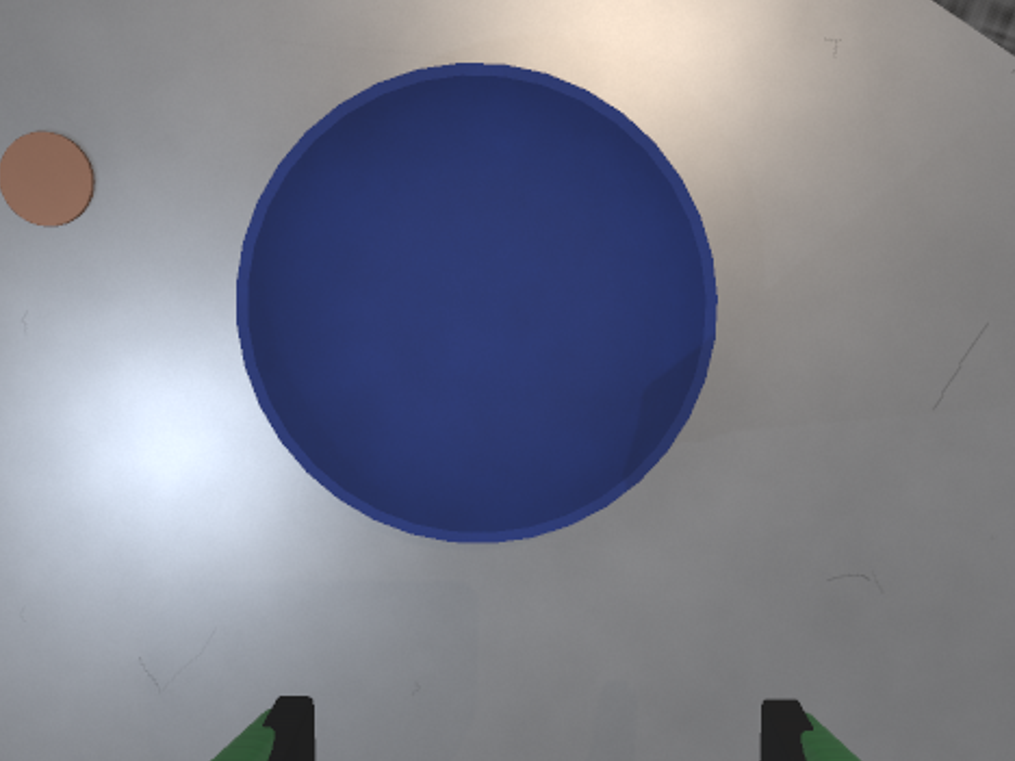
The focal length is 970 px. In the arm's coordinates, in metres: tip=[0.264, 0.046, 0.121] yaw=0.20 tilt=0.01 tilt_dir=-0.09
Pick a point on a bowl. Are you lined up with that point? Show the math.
Bowl: pixel (476, 302)
Going straight down, the gripper lands at: (532, 508)
Offset right in the picture ~ -0.016 m
Offset up in the picture ~ 0.061 m
Picture right, in the arm's axes = (cos(yaw), sin(yaw)) = (cos(0.20), sin(0.20)) = (0.980, 0.199)
Picture up, in the arm's axes = (-sin(yaw), cos(yaw)) = (-0.199, 0.980)
Move = offset right * picture right + offset up * picture up = -0.016 * (0.980, 0.199) + 0.061 * (-0.199, 0.980) = (-0.028, 0.057) m
Goal = tip + move = (0.264, 0.046) + (-0.028, 0.057) = (0.236, 0.103) m
Distance to move = sqrt((-0.028)**2 + 0.057**2) = 0.064 m
Lined up (within 0.02 m)? 0.064 >= 0.02, so no
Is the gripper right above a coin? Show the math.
Coin: pixel (46, 178)
Going straight down, the gripper lands at: (532, 508)
Offset right in the picture ~ -0.136 m
Offset up in the picture ~ 0.095 m
Picture right, in the arm's axes = (cos(yaw), sin(yaw)) = (cos(0.20), sin(0.20)) = (0.980, 0.199)
Picture up, in the arm's axes = (-sin(yaw), cos(yaw)) = (-0.199, 0.980)
Move = offset right * picture right + offset up * picture up = -0.136 * (0.980, 0.199) + 0.095 * (-0.199, 0.980) = (-0.152, 0.066) m
Goal = tip + move = (0.264, 0.046) + (-0.152, 0.066) = (0.112, 0.112) m
Distance to move = sqrt((-0.152)**2 + 0.066**2) = 0.166 m
Lined up (within 0.02 m)? 0.166 >= 0.02, so no
